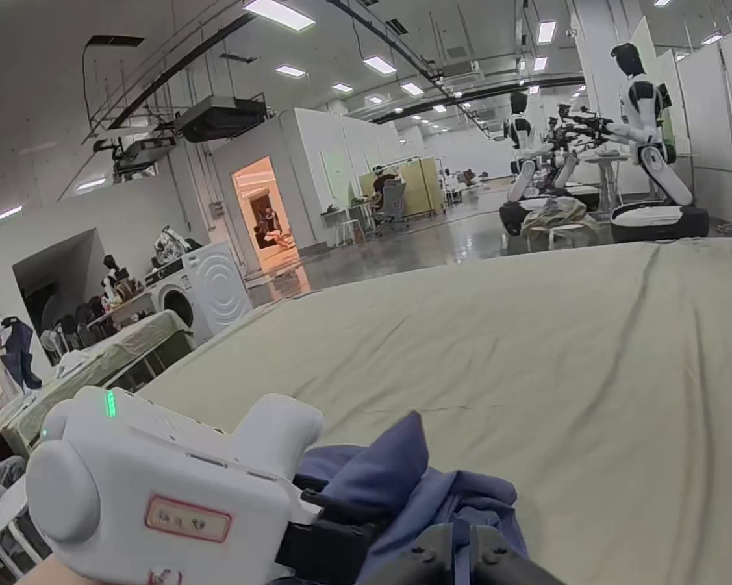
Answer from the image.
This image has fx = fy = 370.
Where along the depth axis is the surface at (473, 265), counting from the camera? No need to be exact. Don't use digits. -> one hundred ten centimetres
Give me the depth of the surface at (534, 352). No need to be exact. Don't use digits. -> forty-eight centimetres
which one closer to camera, the surface at (660, 387) or the surface at (149, 304)? -> the surface at (660, 387)
The surface at (356, 179): how much farther than the surface at (367, 265)? No need to be exact. Don't use digits. -> three hundred sixty centimetres
distance from camera to the surface at (200, 95)? No need to be exact. Don't use digits. -> seven hundred twenty centimetres
